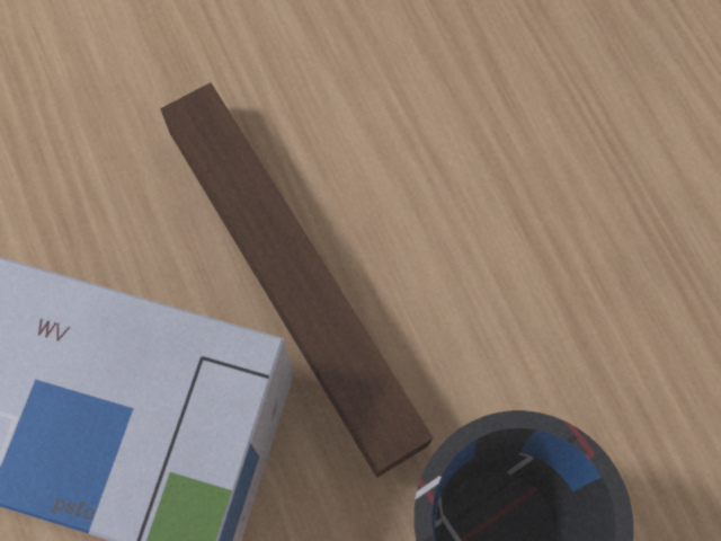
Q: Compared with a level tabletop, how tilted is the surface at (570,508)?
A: ~80°
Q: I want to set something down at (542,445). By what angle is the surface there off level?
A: ~83°
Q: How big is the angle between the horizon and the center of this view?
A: ~72°
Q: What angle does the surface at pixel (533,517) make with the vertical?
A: ~90°
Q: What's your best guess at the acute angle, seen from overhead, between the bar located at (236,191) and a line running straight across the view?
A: ~59°
